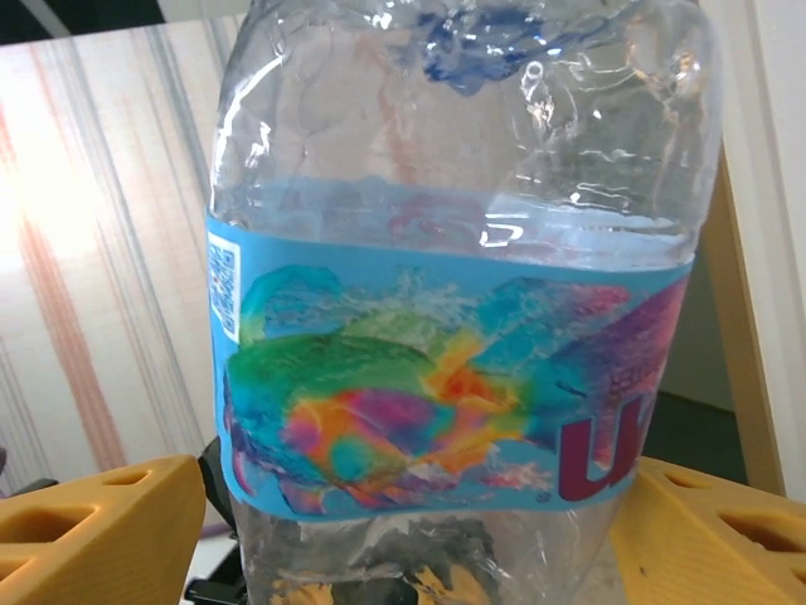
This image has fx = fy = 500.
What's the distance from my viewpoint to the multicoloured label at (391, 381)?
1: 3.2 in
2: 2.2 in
2

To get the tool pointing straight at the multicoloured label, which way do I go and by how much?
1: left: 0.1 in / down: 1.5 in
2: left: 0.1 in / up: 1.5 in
2

